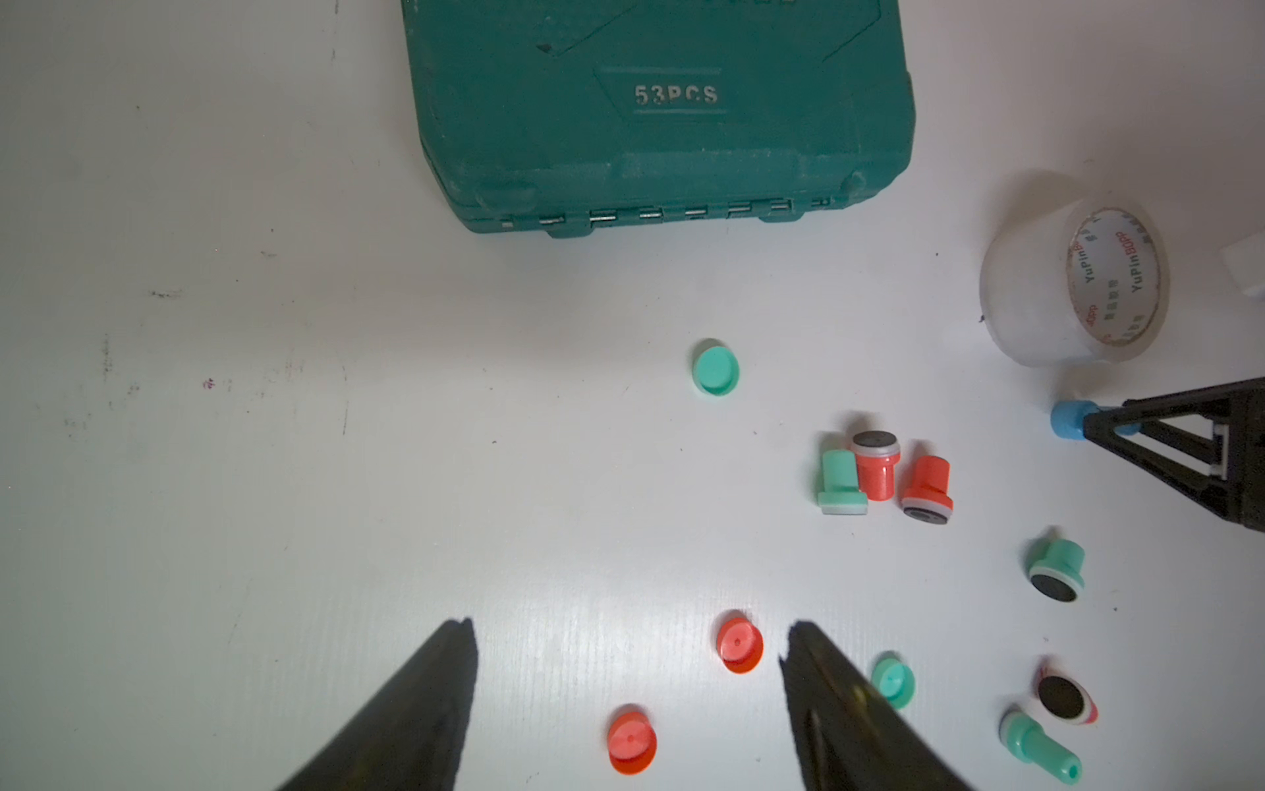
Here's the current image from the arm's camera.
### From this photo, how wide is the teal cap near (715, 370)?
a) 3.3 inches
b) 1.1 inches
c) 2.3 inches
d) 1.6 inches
b

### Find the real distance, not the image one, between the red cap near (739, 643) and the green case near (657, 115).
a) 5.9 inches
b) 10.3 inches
b

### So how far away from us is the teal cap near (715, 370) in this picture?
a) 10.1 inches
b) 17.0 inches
a

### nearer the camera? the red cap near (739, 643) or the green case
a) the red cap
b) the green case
b

